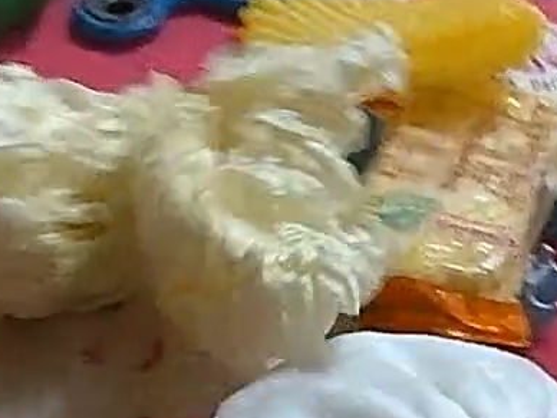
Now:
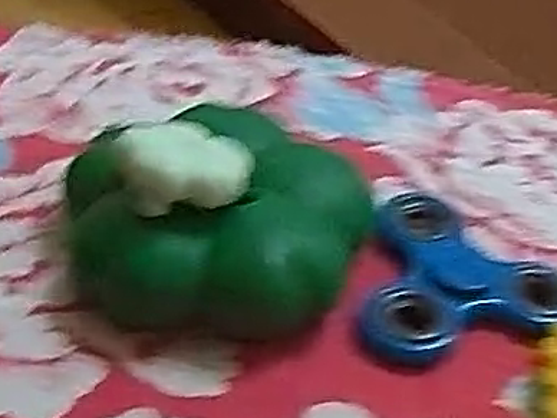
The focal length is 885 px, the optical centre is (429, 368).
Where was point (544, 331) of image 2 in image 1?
[244, 4]
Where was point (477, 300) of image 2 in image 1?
out of view
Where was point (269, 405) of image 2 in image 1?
out of view
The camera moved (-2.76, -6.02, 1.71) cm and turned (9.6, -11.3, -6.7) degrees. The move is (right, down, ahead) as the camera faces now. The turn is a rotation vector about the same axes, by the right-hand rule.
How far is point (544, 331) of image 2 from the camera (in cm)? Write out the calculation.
In image 1: (244, 4)
Lens distortion: too large to triangulate
Depth: about 26.6 cm
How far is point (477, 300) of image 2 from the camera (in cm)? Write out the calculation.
In image 1: out of view, so can't triangulate
Depth: about 26.3 cm
